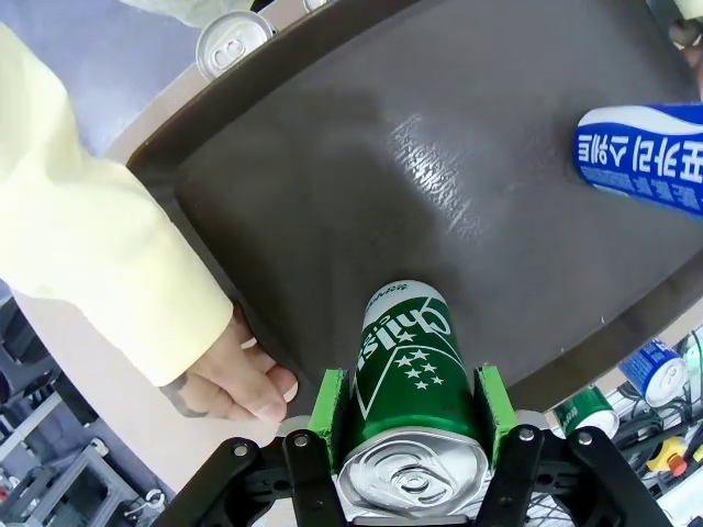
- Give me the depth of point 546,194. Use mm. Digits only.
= 214
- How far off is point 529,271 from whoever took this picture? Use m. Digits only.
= 0.231
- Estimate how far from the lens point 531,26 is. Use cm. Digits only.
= 18.2
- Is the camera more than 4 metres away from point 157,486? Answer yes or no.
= No.
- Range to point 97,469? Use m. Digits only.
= 1.587
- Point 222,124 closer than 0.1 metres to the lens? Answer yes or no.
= No.
